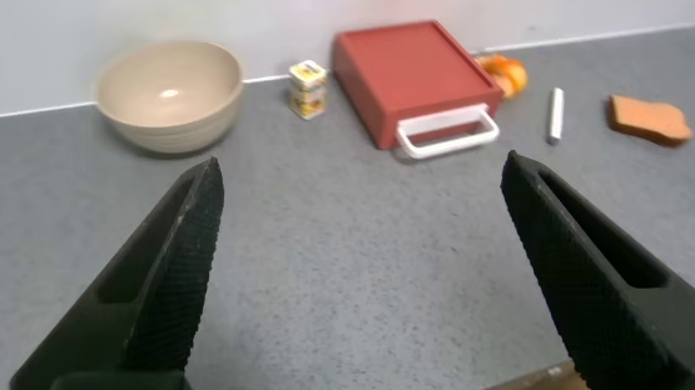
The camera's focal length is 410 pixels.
Query: Where along the depth axis is the red drawer at pixel (420,78), counting from the camera? Reply in plain English.
Result: In this image, the depth of the red drawer at pixel (420,78) is roughly 62.2cm.
Query: Where along the depth axis is point (663,336), counting from the camera? Reply in plain English.
Result: In this image, the depth of point (663,336) is roughly 6.8cm.
Query: Where along the depth axis is point (73,321), counting from the camera? Reply in plain English.
Result: In this image, the depth of point (73,321) is roughly 6.8cm.
Query: Where along the depth axis is point (360,381), counting from the camera? Reply in plain English.
Result: In this image, the depth of point (360,381) is roughly 41.5cm.
